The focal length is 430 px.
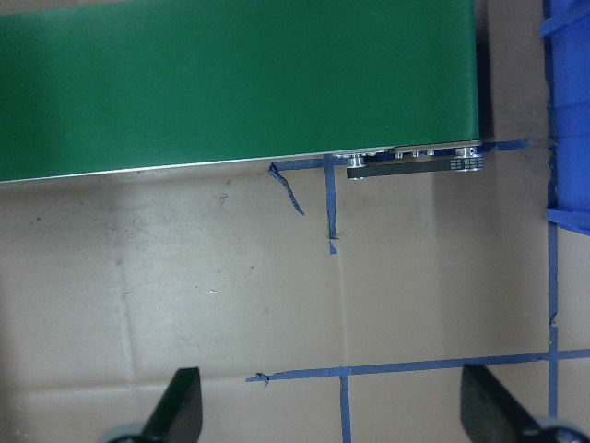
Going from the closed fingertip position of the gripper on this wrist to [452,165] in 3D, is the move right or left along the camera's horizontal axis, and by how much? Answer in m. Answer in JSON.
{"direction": "right", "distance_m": 0.130}

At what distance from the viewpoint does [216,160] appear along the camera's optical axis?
1.297ft

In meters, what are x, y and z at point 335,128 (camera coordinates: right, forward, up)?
(0.035, 0.390, 0.084)

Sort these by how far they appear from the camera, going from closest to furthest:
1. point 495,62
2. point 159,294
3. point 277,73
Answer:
point 277,73
point 495,62
point 159,294

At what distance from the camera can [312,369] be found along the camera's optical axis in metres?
0.493

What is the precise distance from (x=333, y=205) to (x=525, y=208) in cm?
20.8

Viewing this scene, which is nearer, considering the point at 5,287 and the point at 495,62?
the point at 495,62

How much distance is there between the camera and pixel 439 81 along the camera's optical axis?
383 millimetres

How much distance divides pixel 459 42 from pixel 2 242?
1.716 ft

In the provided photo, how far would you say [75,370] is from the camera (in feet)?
1.646

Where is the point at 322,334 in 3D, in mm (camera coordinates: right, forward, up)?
(29, 488, -128)

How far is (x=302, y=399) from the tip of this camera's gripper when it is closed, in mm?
369

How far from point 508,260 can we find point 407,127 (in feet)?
0.667

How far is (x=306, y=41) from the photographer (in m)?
0.384

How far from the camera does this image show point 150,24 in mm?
386

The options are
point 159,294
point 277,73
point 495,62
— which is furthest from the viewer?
point 159,294

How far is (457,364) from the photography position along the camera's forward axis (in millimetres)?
488

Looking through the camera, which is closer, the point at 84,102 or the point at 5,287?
the point at 84,102

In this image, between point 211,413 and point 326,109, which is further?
point 211,413

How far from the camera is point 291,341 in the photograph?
0.490 m

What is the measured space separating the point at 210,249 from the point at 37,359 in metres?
0.247

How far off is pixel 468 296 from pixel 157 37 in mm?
415

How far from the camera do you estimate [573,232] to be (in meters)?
0.422

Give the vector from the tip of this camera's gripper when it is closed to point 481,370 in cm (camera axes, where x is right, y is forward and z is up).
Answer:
(4.8, -2.1, 0.9)

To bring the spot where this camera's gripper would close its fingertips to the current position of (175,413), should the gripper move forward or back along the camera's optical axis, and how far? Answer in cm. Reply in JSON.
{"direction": "back", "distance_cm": 4.3}

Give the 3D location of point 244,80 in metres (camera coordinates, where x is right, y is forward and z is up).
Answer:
(-0.047, 0.390, 0.128)

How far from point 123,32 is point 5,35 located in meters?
0.112
